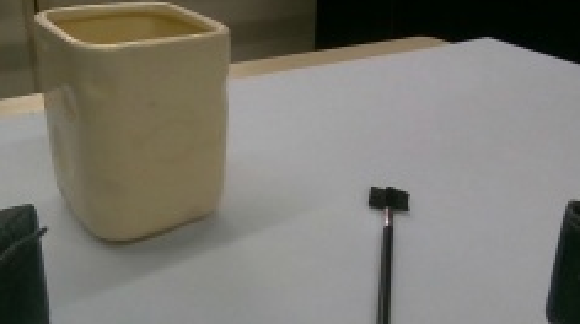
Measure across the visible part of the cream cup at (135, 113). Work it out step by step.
Real size ≈ 13.3 cm
Endpoints: (128, 4), (144, 237)
Size in pixels = √((144 - 128)² + (237 - 4)²) = 234 px
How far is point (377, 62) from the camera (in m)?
0.59
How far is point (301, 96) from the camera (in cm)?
49.5
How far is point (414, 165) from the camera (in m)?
0.39
